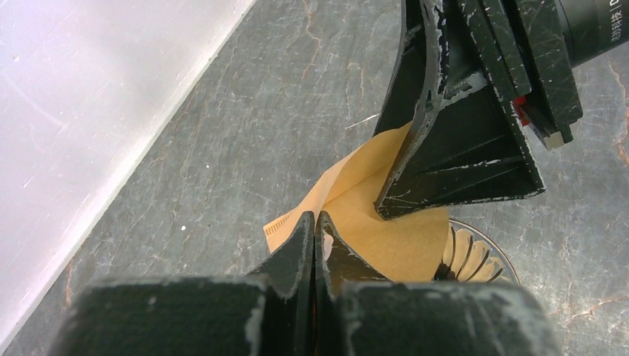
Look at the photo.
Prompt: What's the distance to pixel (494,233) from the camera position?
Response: 35.8 cm

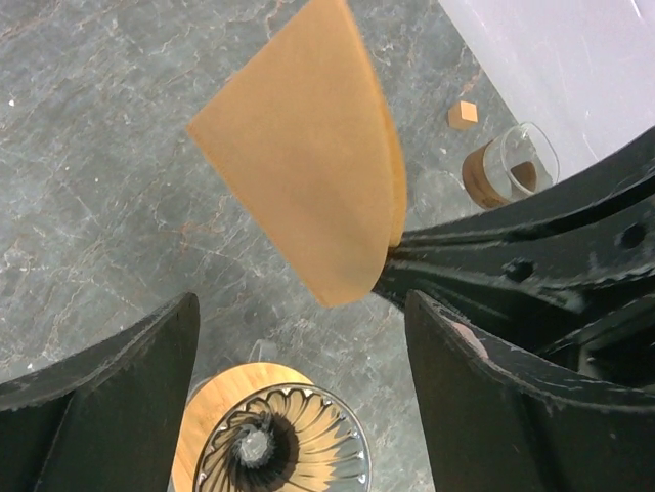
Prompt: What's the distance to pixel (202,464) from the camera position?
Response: 23.7 cm

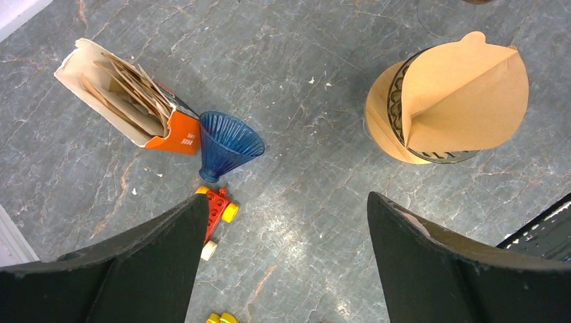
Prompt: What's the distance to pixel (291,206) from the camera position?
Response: 42.8 cm

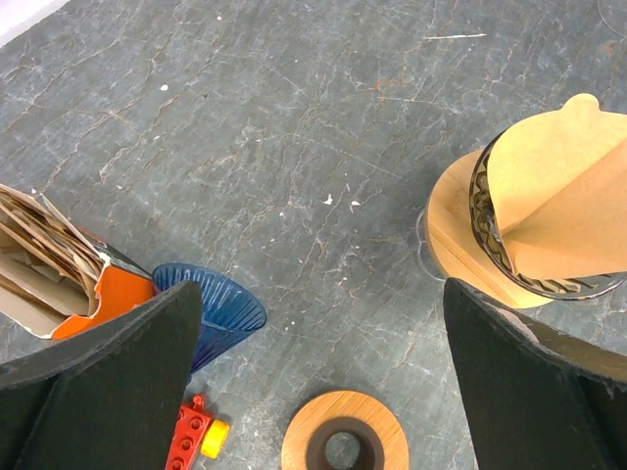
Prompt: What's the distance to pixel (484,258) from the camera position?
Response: 29.2 cm

